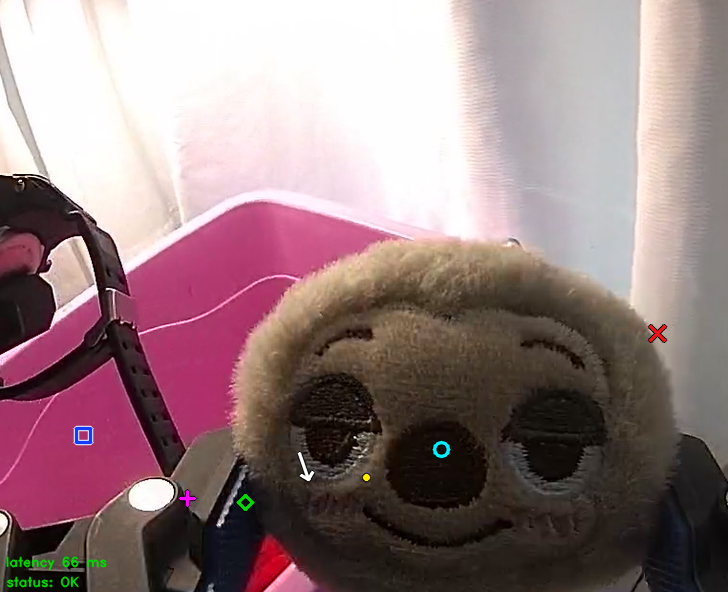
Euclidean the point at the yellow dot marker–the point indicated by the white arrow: 0.9 cm
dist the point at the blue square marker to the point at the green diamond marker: 34.9 cm
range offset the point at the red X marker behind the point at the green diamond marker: 18.5 cm
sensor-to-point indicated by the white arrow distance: 8.5 cm
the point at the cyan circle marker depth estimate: 8.1 cm
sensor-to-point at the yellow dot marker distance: 8.3 cm
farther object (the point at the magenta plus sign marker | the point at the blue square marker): the point at the blue square marker
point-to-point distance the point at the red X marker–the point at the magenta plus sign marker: 25.9 cm
